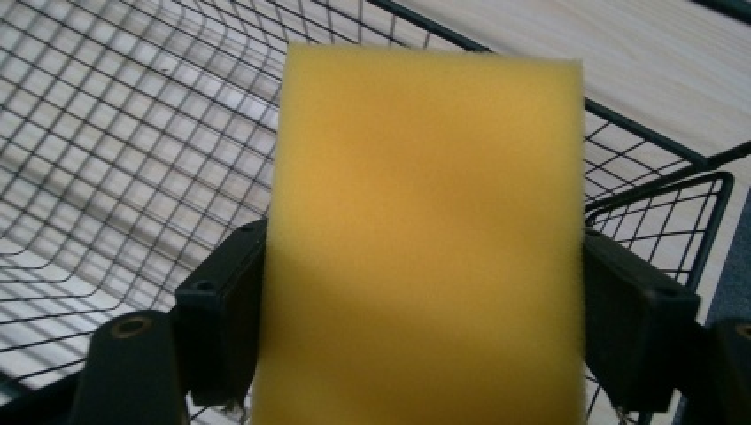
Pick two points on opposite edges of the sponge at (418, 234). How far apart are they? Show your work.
Real span ≈ 6.5 cm
Edges: (268, 234), (580, 234)
Span in pixels = 580 - 268 = 312 px
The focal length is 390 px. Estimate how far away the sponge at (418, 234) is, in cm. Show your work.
Distance from the camera = focal length · real span / span in pixels = 390 · 6.5 / 312 = 8.1 cm
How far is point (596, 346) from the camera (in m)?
0.08
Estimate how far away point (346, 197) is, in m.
0.08
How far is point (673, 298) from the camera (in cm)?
6.1
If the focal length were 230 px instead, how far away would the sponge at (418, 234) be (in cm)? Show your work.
Distance from the camera = focal length · real span / span in pixels = 230 · 6.5 / 312 = 4.8 cm
